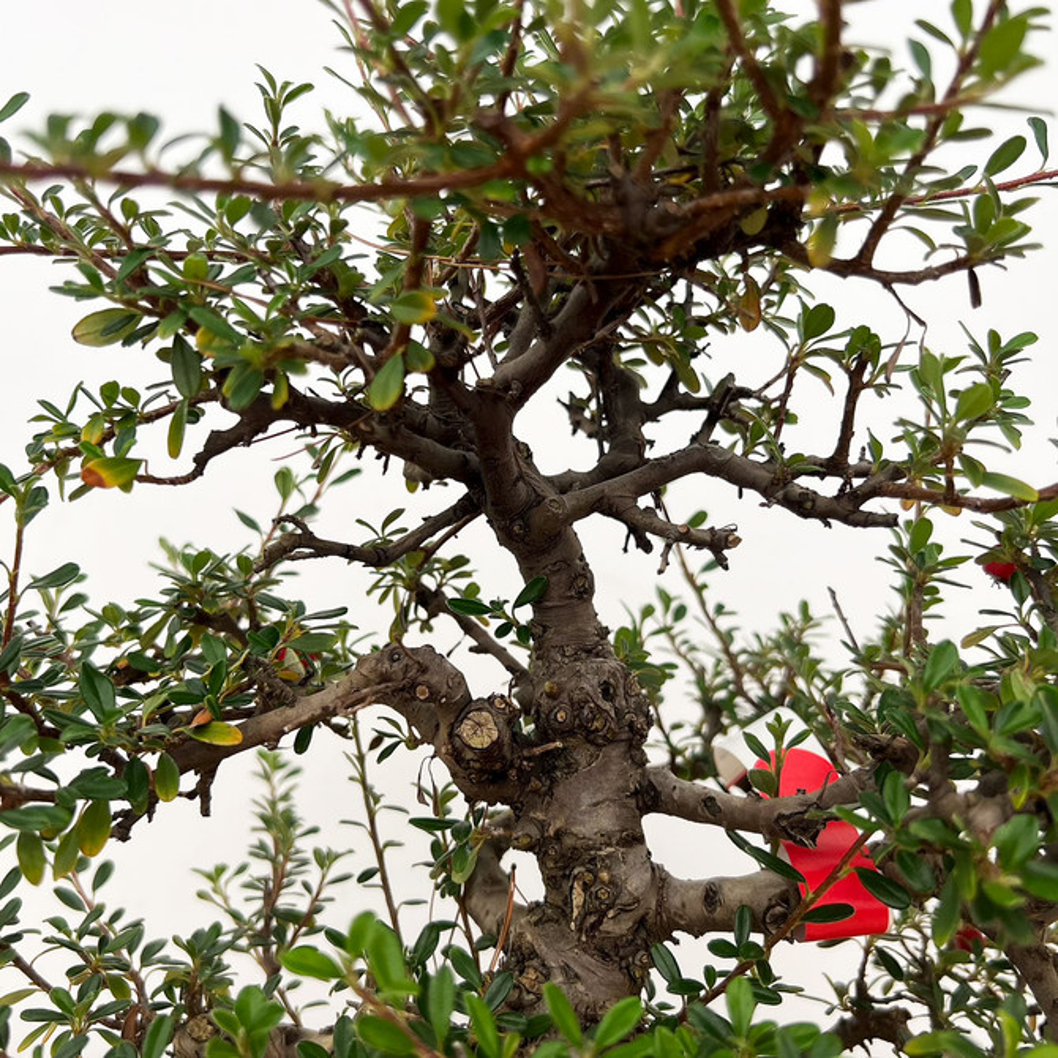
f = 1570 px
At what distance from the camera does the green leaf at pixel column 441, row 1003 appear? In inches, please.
approx. 11.2 inches
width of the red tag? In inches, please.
approx. 0.7 inches
